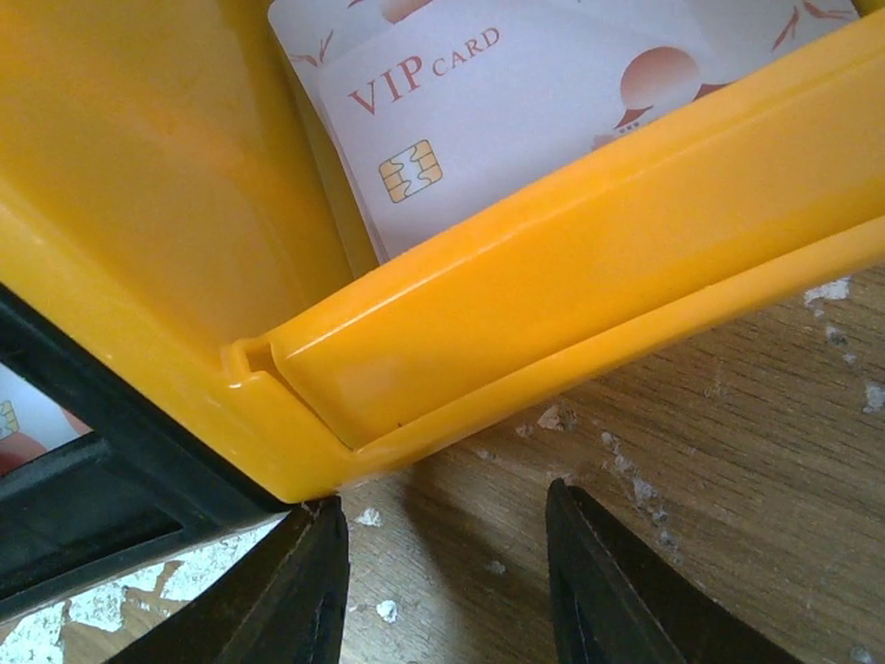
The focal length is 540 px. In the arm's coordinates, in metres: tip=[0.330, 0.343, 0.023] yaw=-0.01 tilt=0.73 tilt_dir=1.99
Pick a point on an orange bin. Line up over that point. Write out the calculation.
Orange bin: at (552, 318)
Where the gripper would land: (465, 513)
Gap right in the image ~ 0.025 m
Gap up in the image ~ 0.029 m
Image right, in the arm's axes = (cos(yaw), sin(yaw)) = (cos(-0.01), sin(-0.01)) = (1.000, -0.010)
Image up, in the arm's axes = (-sin(yaw), cos(yaw)) = (0.010, 1.000)
Move = gap right * image right + gap up * image up = 0.025 * (1.000, -0.010) + 0.029 * (0.010, 1.000) = (0.025, 0.029) m
Target = tip + move = (0.330, 0.343) + (0.025, 0.029) = (0.355, 0.372) m
Length of the move = sqrt(0.025**2 + 0.029**2) = 0.038 m
Lined up already (within 0.02 m)? 0.038 >= 0.02, so no
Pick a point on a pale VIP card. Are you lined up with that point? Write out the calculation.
Pale VIP card: at (472, 111)
Where the gripper would land: (465, 513)
Gap right in the image ~ 0.009 m
Gap up in the image ~ 0.074 m
Image right, in the arm's axes = (cos(yaw), sin(yaw)) = (cos(-0.01), sin(-0.01)) = (1.000, -0.010)
Image up, in the arm's axes = (-sin(yaw), cos(yaw)) = (0.010, 1.000)
Move = gap right * image right + gap up * image up = 0.009 * (1.000, -0.010) + 0.074 * (0.010, 1.000) = (0.010, 0.074) m
Target = tip + move = (0.330, 0.343) + (0.010, 0.074) = (0.340, 0.417) m
Length of the move = sqrt(0.010**2 + 0.074**2) = 0.075 m
Lined up (within 0.02 m)? 0.075 >= 0.02, so no
